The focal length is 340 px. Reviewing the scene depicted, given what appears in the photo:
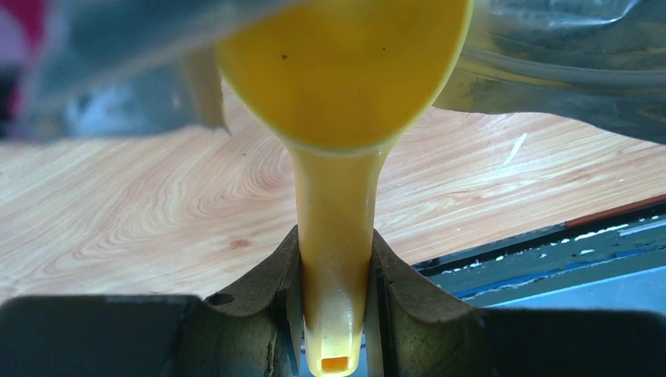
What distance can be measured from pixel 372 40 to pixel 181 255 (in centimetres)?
26.3

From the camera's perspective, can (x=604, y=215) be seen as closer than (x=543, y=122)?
No

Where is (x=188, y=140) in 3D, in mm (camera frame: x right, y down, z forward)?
(-84, -29, 188)

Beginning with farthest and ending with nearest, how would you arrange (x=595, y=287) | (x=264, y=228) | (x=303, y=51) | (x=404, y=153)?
1. (x=595, y=287)
2. (x=264, y=228)
3. (x=404, y=153)
4. (x=303, y=51)

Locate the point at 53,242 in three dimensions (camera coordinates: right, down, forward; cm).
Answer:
(-21.7, 3.8, 25.5)

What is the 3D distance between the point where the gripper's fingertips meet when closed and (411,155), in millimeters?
86

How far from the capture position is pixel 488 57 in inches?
6.31

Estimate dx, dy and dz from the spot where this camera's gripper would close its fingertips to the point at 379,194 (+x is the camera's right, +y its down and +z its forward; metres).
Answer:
(0.030, -0.016, 0.089)

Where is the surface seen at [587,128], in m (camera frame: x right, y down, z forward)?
(0.149, -0.038, 0.202)

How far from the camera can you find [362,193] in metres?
0.10

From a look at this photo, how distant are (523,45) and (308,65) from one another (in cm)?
12.4

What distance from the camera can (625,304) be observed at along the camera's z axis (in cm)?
44.6

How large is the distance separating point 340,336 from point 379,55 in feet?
0.29

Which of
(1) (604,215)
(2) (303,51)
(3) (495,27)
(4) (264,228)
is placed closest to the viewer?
(2) (303,51)

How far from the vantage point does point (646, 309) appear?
1.503 feet

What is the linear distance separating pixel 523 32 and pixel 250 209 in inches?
7.49

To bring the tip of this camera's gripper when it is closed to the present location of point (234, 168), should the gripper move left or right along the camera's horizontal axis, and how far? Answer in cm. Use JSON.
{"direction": "left", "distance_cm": 6.3}

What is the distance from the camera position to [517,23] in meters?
0.15

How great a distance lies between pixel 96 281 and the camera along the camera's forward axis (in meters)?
0.31

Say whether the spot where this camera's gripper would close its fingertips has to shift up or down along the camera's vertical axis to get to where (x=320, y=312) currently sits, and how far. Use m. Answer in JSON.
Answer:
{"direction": "down", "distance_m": 0.023}

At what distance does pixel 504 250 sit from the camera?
12.64 inches

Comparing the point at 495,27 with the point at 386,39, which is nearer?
the point at 386,39

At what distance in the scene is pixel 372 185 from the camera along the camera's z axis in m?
0.10

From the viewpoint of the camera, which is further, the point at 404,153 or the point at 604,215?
the point at 604,215

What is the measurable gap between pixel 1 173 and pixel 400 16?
24.7 cm

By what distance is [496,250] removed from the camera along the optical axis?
1.046ft
